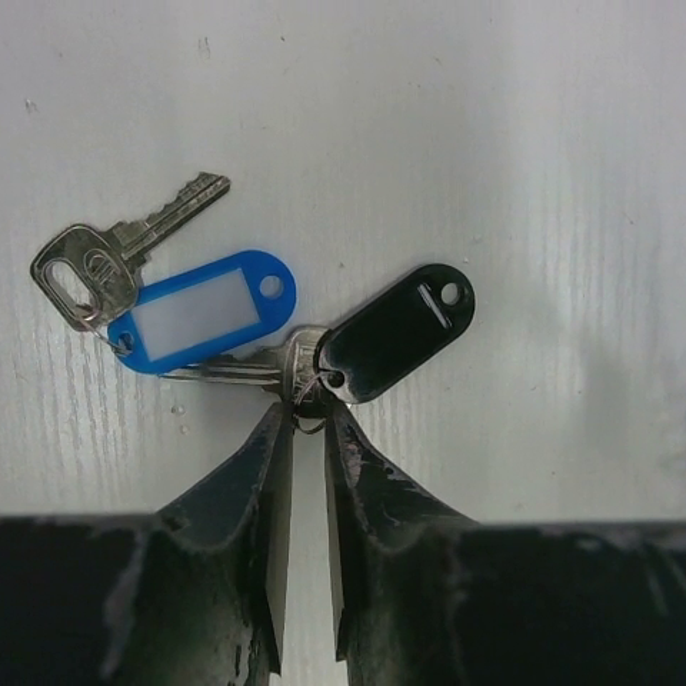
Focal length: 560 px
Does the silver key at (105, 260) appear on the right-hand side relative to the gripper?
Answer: no
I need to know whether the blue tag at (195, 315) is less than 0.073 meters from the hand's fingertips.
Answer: yes
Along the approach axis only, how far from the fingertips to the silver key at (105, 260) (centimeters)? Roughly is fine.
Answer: 2 centimeters along the approach axis.
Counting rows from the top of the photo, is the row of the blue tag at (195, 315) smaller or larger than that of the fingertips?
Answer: The row number is smaller for the blue tag at (195, 315).
